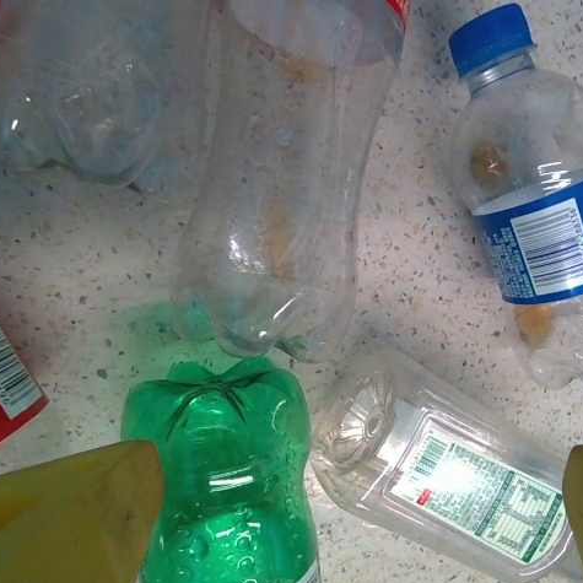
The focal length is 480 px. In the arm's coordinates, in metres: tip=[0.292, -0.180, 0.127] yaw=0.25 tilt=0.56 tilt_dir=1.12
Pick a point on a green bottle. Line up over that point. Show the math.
Green bottle: pixel (230, 432)
Where the gripper would land: (285, 390)
Error right in the picture ≈ -0.018 m
Error up in the picture ≈ -0.010 m
Picture right, in the arm's axes = (cos(yaw), sin(yaw)) = (cos(0.25), sin(0.25)) = (0.969, 0.247)
Picture up, in the arm's axes = (-sin(yaw), cos(yaw)) = (-0.247, 0.969)
Move = error right * picture right + error up * picture up = -0.018 * (0.969, 0.247) + (-0.010) * (-0.247, 0.969) = (-0.015, -0.014) m
Target = tip + move = (0.292, -0.180) + (-0.015, -0.014) = (0.277, -0.194) m
Length of the move = sqrt((-0.015)^2 + (-0.014)^2) = 0.021 m
Already lined up (within 0.02 m)? 0.021 >= 0.02, so no
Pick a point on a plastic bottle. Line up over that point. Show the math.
Plastic bottle: pixel (530, 156)
Where the gripper would land: (285, 390)
Error right in the picture ≈ 0.093 m
Error up in the picture ≈ 0.082 m
Picture right, in the arm's axes = (cos(yaw), sin(yaw)) = (cos(0.25), sin(0.25)) = (0.969, 0.247)
Picture up, in the arm's axes = (-sin(yaw), cos(yaw)) = (-0.247, 0.969)
Move = error right * picture right + error up * picture up = 0.093 * (0.969, 0.247) + 0.082 * (-0.247, 0.969) = (0.070, 0.102) m
Target = tip + move = (0.292, -0.180) + (0.070, 0.102) = (0.362, -0.078) m
Length of the move = sqrt(0.070^2 + 0.102^2) = 0.124 m
Already lined up (within 0.02 m)? 0.124 >= 0.02, so no
